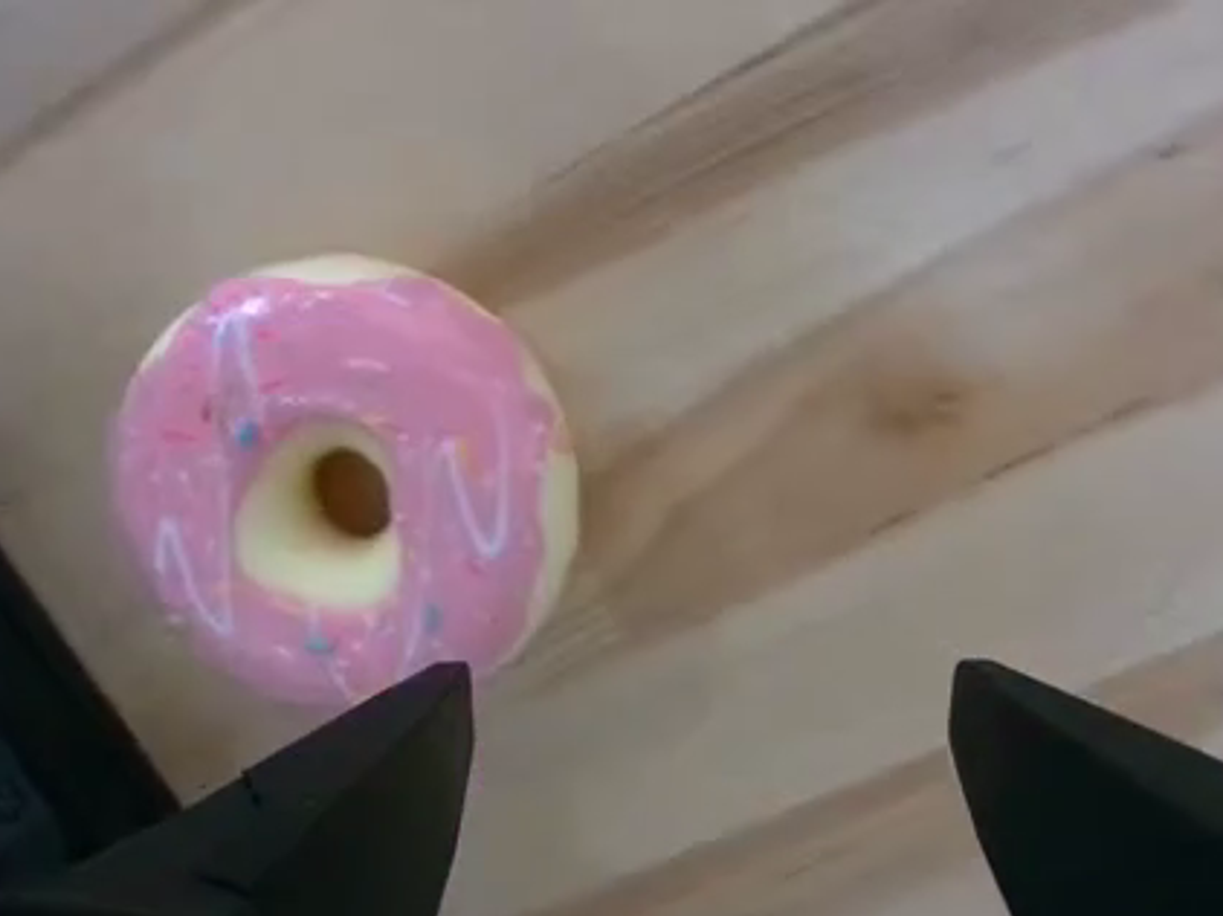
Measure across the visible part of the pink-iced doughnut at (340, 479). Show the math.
Physical span ≈ 7.8 cm
Edges: (126, 527), (564, 428)
Span in the image = √((564 − 126)² + (527 − 428)²) = 449 px
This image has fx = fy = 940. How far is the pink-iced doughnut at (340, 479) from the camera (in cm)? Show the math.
Depth = focal length × physical span ÷ span in the image = 940 × 7.8 ÷ 449 = 16.3 cm
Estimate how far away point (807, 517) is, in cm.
17.8
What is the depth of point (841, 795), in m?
0.193
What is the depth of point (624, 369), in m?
0.174
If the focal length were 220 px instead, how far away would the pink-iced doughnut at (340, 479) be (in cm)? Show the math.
Depth = focal length × physical span ÷ span in the image = 220 × 7.8 ÷ 449 = 3.8 cm
